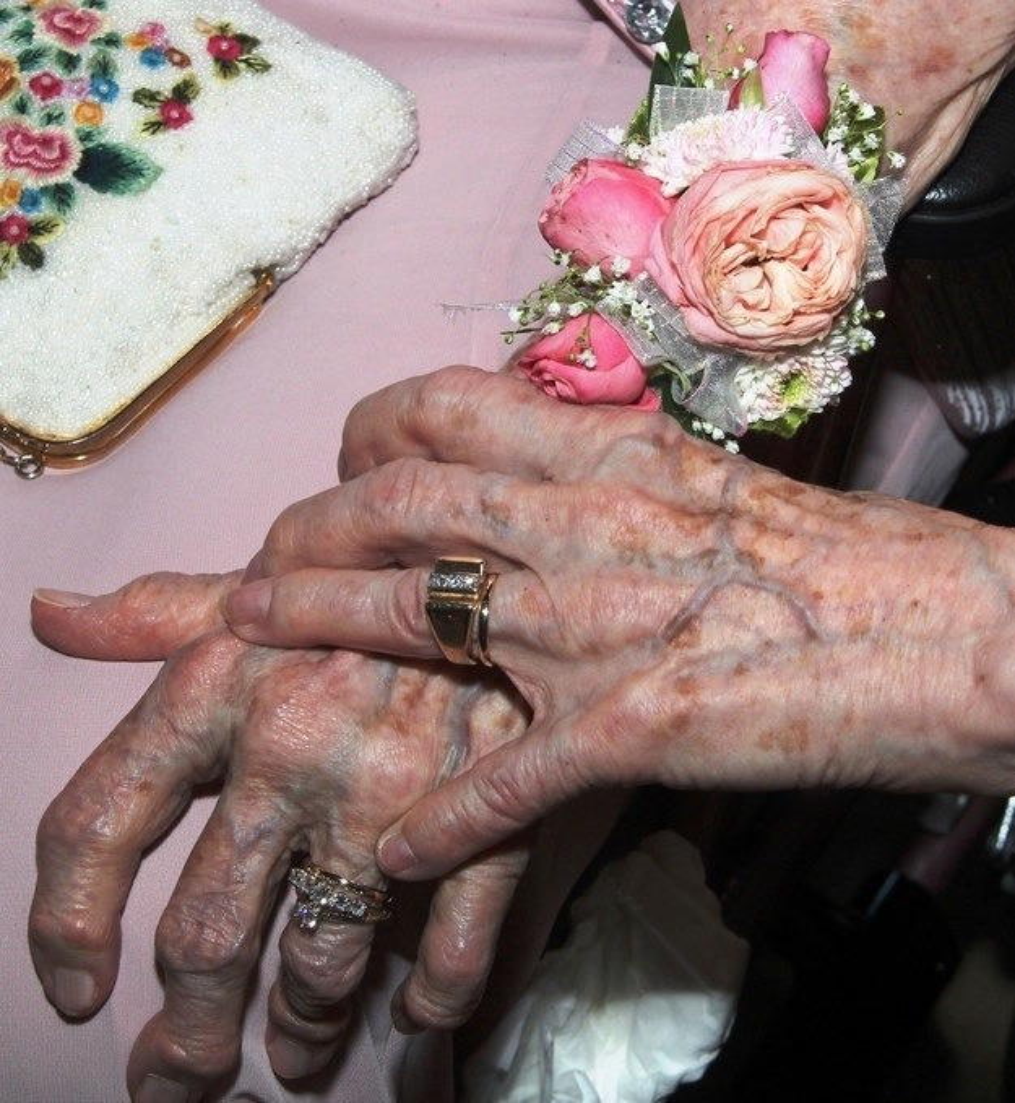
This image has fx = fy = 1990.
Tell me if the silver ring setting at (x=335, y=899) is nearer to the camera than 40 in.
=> Yep
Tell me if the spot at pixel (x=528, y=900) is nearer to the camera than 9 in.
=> Nope
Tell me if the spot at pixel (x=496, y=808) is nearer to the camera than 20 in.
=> Yep
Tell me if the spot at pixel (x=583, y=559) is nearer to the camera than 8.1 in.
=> Nope
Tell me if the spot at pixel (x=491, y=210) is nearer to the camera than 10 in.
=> Nope
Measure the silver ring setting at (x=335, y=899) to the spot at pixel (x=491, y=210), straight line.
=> 16.1 cm
